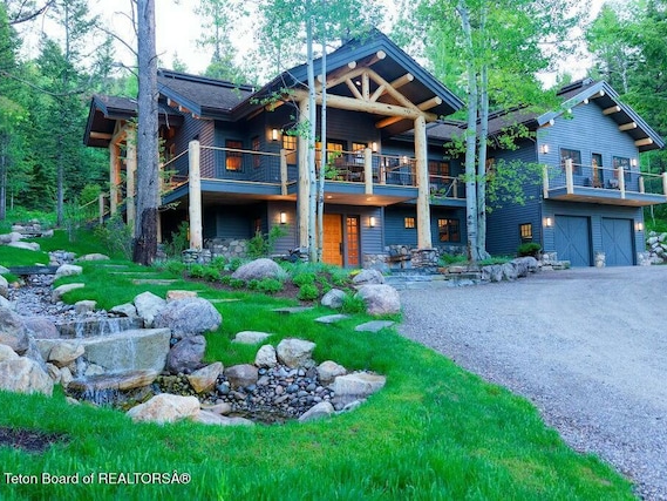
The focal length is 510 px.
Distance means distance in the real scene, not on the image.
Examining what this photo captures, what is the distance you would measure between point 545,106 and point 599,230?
9.51m

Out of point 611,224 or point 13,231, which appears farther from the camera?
point 611,224

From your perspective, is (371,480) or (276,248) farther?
(276,248)

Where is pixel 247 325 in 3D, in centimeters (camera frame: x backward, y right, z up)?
(-786, -133, -116)

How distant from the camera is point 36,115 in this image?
25.1 meters

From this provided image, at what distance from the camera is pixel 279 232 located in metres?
16.4

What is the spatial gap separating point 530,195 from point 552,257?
2.89 metres

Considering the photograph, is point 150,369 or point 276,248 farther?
point 276,248

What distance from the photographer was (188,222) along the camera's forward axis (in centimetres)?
1746

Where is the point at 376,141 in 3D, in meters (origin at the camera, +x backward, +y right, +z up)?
(-20.06, 1.71, 4.31)

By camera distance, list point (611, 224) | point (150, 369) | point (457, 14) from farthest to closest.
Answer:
point (611, 224)
point (457, 14)
point (150, 369)

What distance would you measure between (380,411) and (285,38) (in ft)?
39.4

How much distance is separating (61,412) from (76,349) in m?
2.78

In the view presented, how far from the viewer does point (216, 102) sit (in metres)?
18.0

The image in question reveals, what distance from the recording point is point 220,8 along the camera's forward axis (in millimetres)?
14279

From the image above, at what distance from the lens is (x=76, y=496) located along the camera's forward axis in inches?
85.8

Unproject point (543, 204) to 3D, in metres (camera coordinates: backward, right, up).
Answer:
(-22.01, 9.07, 1.98)

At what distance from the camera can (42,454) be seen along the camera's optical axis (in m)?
2.87

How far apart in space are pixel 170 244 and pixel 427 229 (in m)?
8.98

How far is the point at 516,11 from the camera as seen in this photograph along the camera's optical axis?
15.6 meters

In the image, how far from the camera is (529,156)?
22665mm

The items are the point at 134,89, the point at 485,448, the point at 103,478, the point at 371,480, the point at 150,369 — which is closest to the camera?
the point at 103,478

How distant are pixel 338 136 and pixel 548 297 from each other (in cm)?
1048
